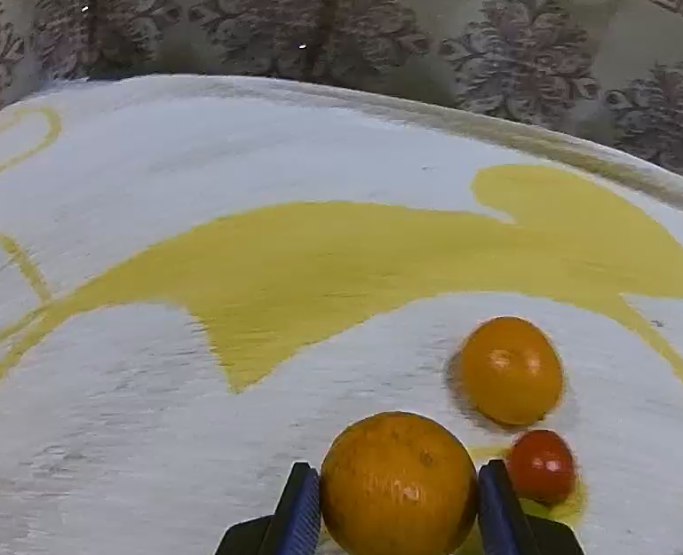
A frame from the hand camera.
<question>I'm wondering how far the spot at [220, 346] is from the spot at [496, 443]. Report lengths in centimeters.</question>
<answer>approx 10.5cm</answer>
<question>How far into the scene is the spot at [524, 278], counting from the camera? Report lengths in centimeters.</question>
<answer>It's about 25.4cm away.</answer>
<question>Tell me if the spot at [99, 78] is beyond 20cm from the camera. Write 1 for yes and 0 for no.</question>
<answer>1</answer>
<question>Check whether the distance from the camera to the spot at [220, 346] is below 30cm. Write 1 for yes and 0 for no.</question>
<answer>1</answer>
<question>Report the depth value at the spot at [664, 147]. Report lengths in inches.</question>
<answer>Around 17.1in.</answer>
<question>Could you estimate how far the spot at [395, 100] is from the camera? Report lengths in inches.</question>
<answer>I'd say 14.5in.</answer>
